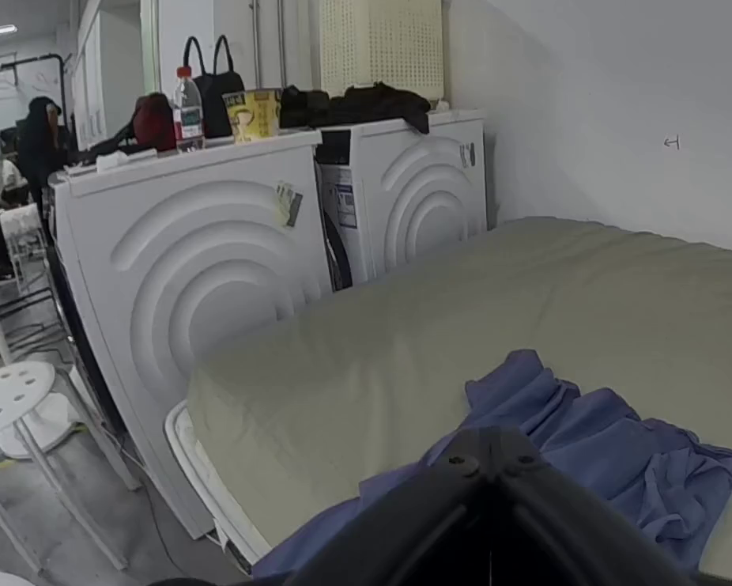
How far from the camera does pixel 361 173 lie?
1.073 metres

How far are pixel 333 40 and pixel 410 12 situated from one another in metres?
0.270

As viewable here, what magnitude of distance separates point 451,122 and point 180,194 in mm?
809

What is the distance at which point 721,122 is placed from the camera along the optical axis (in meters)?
0.870

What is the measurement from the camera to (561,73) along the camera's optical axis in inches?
46.98

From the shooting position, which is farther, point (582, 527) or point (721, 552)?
point (721, 552)

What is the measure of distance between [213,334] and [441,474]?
89.3cm

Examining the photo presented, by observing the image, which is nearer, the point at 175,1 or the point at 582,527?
the point at 582,527

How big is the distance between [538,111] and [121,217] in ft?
4.067

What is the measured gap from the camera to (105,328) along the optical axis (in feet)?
2.518

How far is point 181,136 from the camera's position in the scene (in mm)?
854

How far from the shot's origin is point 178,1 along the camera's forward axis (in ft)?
5.890

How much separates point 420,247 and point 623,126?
712 millimetres

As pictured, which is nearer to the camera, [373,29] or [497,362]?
[497,362]

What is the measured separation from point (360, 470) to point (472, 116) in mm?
1147

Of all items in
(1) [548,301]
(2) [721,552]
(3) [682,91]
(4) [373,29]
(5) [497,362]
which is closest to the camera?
(2) [721,552]

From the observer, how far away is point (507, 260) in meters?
1.013

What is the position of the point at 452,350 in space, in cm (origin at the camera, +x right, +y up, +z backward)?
(13.5, -9.4, -70.8)

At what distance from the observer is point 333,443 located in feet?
1.824

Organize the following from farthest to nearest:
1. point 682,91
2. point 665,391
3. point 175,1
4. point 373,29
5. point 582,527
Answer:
point 175,1 > point 373,29 > point 682,91 > point 665,391 > point 582,527

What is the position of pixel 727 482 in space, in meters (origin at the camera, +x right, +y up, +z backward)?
(0.343, -0.210, -0.326)

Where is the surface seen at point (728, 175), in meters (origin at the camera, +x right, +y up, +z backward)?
(0.967, 0.305, -0.903)

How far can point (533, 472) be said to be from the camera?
85 mm
